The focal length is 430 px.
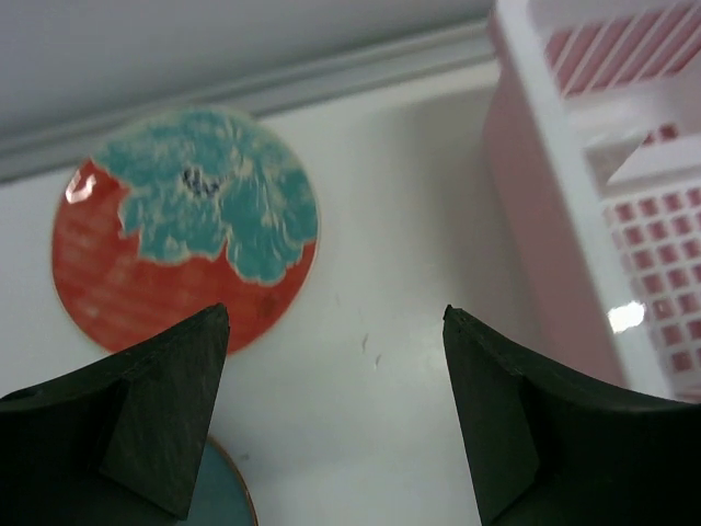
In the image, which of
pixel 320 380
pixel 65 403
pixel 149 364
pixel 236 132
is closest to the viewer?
pixel 65 403

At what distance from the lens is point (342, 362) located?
33.5 cm

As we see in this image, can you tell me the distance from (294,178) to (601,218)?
0.738 feet

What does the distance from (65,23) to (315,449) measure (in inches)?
14.91

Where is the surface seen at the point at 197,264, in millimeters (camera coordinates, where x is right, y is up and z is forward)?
(-127, -1, 346)

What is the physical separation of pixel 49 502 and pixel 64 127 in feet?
1.453

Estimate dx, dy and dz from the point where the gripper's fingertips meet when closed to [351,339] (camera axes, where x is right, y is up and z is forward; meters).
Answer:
(0.004, -0.041, 0.190)

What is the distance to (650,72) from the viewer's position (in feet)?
1.060

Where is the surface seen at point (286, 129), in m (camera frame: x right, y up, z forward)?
(-0.061, 0.119, 0.381)

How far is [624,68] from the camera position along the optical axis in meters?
0.306

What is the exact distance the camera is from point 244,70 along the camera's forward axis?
408 mm

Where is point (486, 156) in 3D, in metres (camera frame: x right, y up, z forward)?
(0.114, 0.092, 0.368)

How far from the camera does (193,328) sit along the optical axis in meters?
0.119

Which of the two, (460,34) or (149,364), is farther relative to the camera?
(460,34)

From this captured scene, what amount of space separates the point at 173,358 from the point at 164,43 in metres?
0.362

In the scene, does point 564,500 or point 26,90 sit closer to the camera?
point 564,500

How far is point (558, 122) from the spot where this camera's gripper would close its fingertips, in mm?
154

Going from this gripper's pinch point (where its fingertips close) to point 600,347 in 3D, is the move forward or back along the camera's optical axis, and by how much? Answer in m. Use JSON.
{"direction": "forward", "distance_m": 0.050}

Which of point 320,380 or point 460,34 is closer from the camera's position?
point 320,380

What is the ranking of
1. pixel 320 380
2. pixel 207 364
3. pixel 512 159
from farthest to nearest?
1. pixel 320 380
2. pixel 512 159
3. pixel 207 364

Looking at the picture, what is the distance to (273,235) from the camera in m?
0.346

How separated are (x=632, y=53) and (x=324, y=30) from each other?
9.95 inches

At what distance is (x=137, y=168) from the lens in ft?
1.183

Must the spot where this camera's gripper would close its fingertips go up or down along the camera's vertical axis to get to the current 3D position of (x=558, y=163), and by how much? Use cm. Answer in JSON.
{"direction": "up", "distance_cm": 6.7}

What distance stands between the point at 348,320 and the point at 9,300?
0.936 ft

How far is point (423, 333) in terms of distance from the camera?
13.30 inches

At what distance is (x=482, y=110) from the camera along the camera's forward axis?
37.8 centimetres
